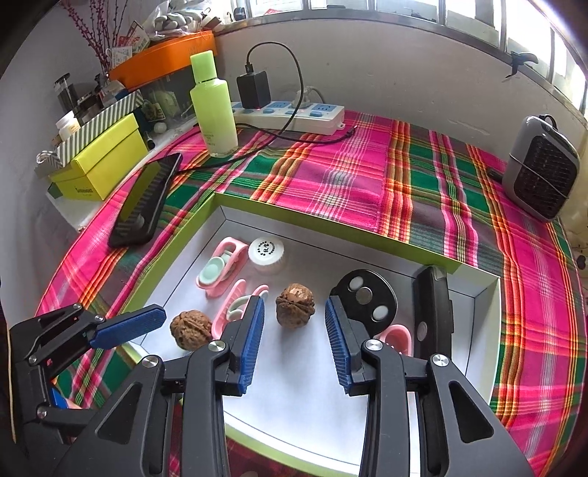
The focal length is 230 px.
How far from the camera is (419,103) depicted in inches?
13.41

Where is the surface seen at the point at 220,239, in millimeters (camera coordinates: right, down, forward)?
(-64, -6, 198)

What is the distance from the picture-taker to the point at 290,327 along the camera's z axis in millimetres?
136

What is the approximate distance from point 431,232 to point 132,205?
0.34 meters

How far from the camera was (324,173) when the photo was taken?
0.769 feet

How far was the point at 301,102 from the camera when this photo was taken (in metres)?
0.31

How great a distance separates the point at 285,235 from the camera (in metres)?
0.19

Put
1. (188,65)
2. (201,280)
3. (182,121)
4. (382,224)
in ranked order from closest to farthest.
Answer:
(201,280), (382,224), (188,65), (182,121)

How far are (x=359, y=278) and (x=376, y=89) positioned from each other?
1.412 ft

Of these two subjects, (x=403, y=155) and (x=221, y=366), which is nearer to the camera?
(x=221, y=366)

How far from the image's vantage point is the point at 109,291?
0.18 metres

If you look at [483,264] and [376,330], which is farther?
[483,264]

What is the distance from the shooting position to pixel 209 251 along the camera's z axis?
0.626ft

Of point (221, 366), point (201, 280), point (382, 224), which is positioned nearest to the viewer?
point (221, 366)

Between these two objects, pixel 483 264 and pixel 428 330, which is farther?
pixel 483 264

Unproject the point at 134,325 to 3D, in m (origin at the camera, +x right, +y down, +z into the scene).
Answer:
(-0.102, 0.052, 0.115)

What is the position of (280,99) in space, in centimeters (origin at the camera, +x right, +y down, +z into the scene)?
(-2.7, -35.1, 45.9)

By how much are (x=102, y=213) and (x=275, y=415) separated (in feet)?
1.18

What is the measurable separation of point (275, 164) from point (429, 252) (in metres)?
0.19

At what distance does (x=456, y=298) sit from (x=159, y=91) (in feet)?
1.97

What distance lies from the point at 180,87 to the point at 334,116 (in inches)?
14.32

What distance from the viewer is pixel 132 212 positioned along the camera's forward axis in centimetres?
23.0

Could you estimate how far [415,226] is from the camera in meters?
0.19
